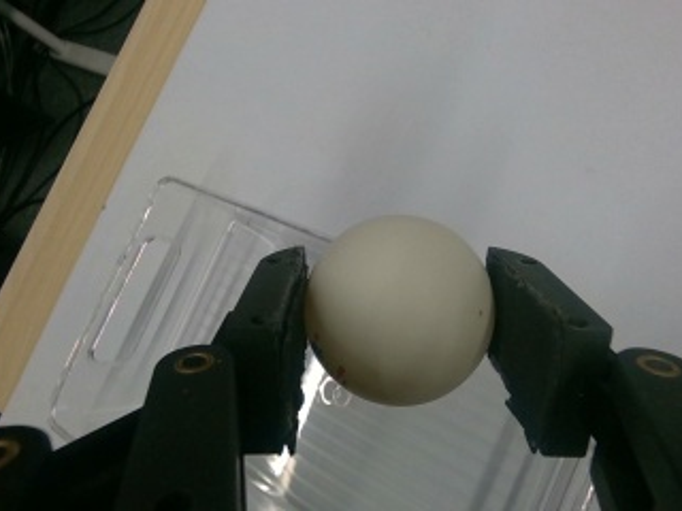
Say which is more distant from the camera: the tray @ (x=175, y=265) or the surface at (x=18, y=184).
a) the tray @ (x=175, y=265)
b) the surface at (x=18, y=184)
b
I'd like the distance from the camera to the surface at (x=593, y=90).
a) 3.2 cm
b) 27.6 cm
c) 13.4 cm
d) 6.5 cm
b
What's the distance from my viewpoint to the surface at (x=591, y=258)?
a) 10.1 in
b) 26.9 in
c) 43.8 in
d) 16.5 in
a
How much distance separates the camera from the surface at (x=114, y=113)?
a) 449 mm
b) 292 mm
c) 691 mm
a
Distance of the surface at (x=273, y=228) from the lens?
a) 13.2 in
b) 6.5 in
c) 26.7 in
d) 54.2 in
a
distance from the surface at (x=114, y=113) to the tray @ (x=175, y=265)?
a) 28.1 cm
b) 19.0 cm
b
